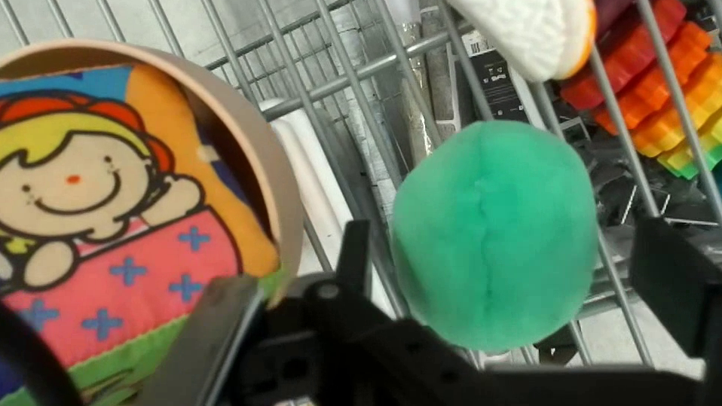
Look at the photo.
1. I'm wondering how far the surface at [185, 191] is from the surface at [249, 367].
0.060 meters
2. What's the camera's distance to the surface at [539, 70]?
0.171 meters
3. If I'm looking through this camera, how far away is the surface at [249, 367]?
0.112 meters
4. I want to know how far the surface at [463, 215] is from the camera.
0.149 meters
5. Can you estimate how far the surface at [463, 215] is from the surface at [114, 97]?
0.101 meters
